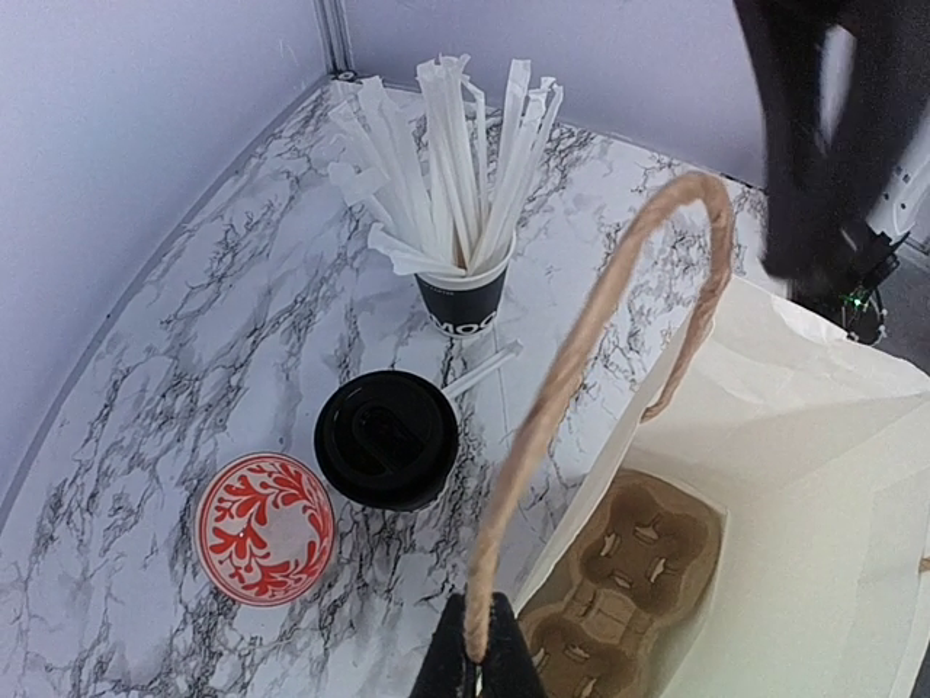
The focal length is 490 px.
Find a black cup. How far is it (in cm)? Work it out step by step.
Location: (385, 439)
Edge pixels: (316, 441), (458, 441)
Size in pixels = 458 - 316 = 142 px
Physical size ≈ 8.7 cm
Depth = focal length * physical size / size in pixels = 490 * 8.7 / 142 = 30.0 cm
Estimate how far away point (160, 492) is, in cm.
38.3
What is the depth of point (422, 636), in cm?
33.5
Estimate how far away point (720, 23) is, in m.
0.455
